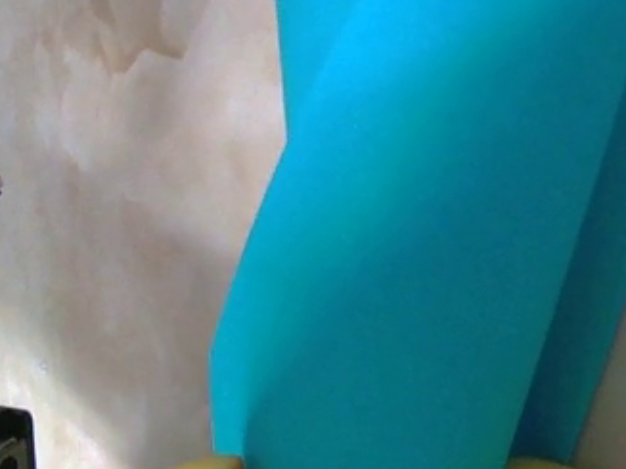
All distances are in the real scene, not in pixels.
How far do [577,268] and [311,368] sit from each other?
0.032 metres

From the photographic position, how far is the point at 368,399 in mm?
85

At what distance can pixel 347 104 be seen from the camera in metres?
0.079

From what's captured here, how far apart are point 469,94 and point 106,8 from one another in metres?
0.129

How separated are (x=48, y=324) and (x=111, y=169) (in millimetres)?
75

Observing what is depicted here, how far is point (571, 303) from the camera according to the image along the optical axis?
0.270ft

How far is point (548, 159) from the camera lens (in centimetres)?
7.2

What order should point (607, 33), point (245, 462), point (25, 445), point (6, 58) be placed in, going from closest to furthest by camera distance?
1. point (607, 33)
2. point (245, 462)
3. point (25, 445)
4. point (6, 58)

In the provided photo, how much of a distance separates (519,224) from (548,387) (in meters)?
0.023

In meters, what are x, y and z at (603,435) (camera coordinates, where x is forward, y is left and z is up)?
(0.085, -0.034, -0.023)

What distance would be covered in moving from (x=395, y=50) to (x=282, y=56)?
49 mm

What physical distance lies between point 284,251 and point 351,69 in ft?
0.073

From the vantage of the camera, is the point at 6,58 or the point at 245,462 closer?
the point at 245,462

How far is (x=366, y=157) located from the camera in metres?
0.078

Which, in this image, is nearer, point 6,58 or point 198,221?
point 198,221

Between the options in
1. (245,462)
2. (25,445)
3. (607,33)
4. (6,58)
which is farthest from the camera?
(6,58)

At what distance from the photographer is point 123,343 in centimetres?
19.3

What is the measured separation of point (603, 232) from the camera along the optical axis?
0.078m

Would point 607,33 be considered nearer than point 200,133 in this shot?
Yes

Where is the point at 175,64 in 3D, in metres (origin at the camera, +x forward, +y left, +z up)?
(0.155, 0.028, 0.035)

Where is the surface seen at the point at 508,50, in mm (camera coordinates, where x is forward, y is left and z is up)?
(69, -18, 17)

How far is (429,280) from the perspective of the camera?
7.8 centimetres

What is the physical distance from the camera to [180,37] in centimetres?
15.1
